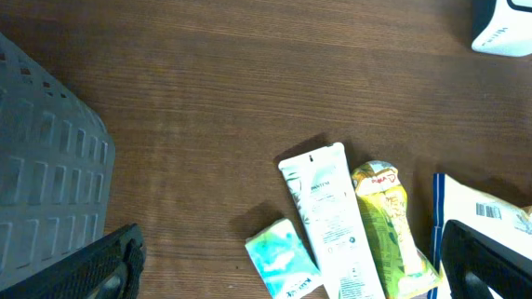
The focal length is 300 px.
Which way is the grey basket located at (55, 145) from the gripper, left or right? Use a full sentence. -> In this image, the grey basket located at (55, 145) sits on the gripper's left.
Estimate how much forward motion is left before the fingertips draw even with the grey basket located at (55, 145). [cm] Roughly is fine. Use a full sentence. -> Along the gripper's pointing direction, the grey basket located at (55, 145) lies ahead of the fingertips by 12 cm.
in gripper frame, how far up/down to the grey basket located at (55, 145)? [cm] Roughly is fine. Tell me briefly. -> The gripper should go 3 cm down.
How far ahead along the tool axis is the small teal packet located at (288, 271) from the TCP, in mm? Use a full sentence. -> Along the gripper's pointing direction, the small teal packet located at (288, 271) lies ahead of the fingertips by 140 mm.
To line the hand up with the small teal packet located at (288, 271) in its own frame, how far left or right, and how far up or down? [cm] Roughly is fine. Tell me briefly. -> It's 1 cm to the left and 19 cm down.
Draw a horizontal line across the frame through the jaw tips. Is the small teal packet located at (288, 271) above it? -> No.
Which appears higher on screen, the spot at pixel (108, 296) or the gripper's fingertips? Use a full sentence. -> The gripper's fingertips are higher in the image.
